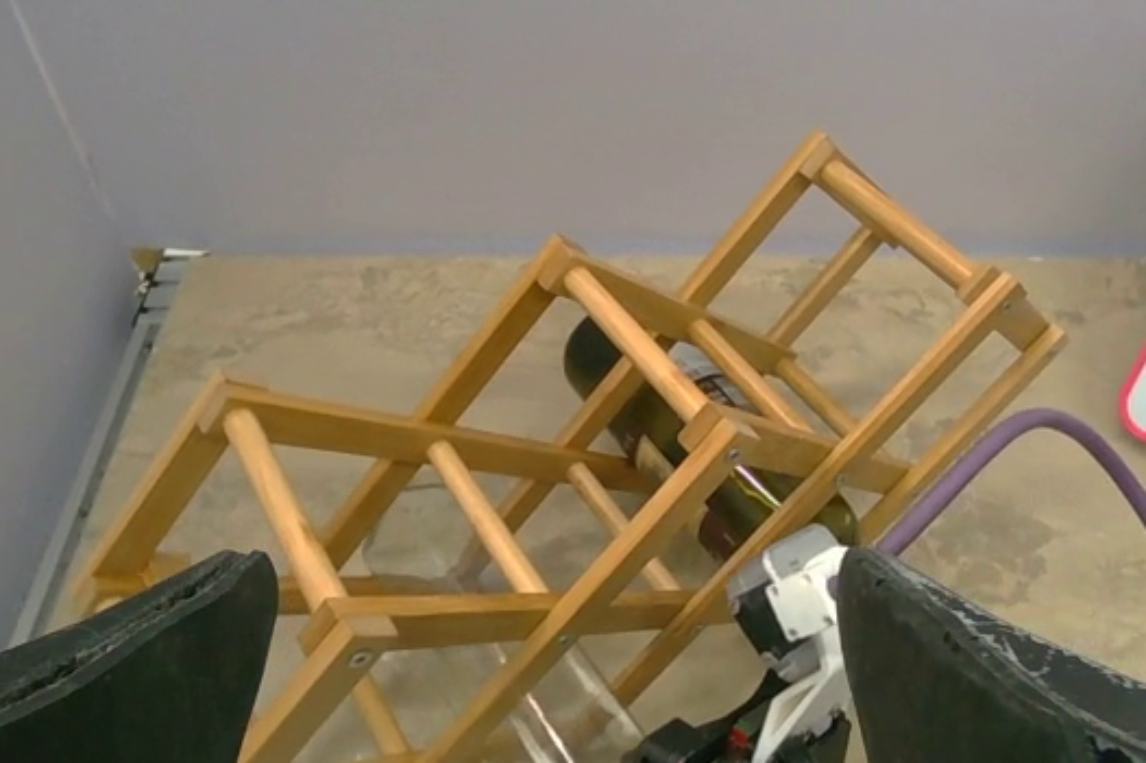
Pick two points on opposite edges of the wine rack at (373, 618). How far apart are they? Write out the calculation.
True size ≈ 19.5 cm
Edges: (488, 320), (659, 673)
Size in pixels = √((659 - 488)² + (673 - 320)²) = 392 px
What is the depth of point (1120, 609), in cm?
56.7
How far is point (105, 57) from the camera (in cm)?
63.1
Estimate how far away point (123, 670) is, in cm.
9.9
